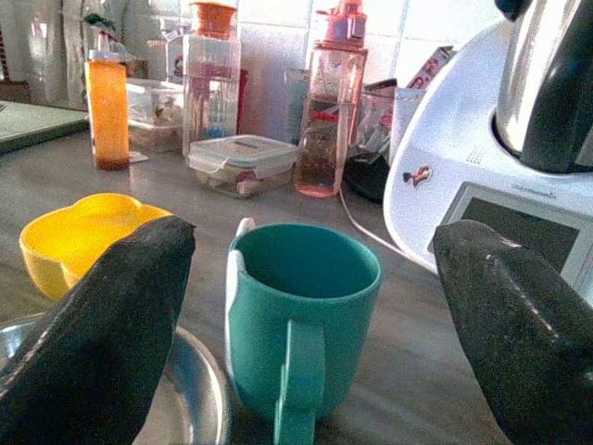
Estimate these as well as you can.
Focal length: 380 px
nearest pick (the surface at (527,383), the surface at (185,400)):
surface at (527,383)
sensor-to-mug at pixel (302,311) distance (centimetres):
16.2
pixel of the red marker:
Not in view.
